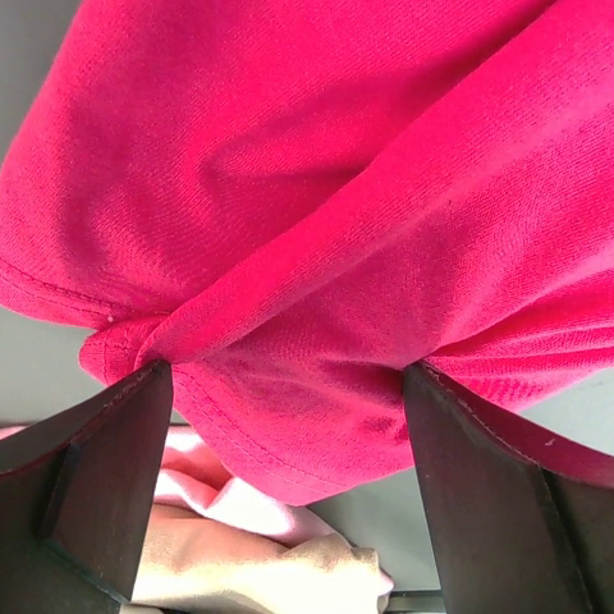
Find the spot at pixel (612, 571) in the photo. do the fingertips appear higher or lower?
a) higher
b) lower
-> a) higher
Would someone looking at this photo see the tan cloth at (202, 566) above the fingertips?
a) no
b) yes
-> a) no
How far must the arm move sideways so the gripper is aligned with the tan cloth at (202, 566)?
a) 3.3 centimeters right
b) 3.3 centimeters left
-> b) 3.3 centimeters left
